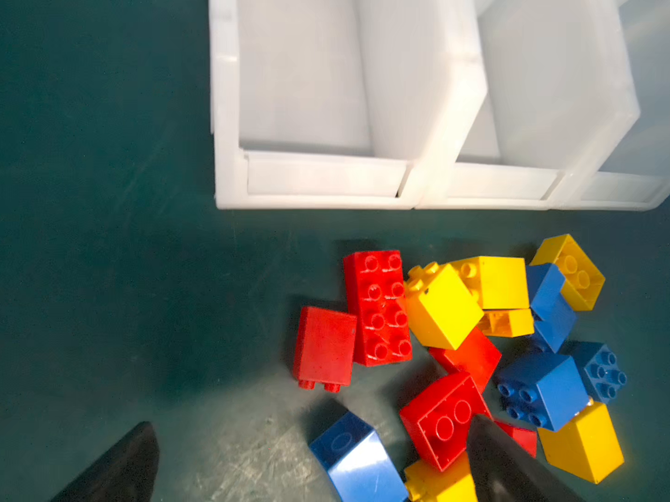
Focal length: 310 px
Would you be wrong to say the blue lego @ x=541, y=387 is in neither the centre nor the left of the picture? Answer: No.
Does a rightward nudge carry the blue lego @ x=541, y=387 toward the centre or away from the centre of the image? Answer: Away from the centre.
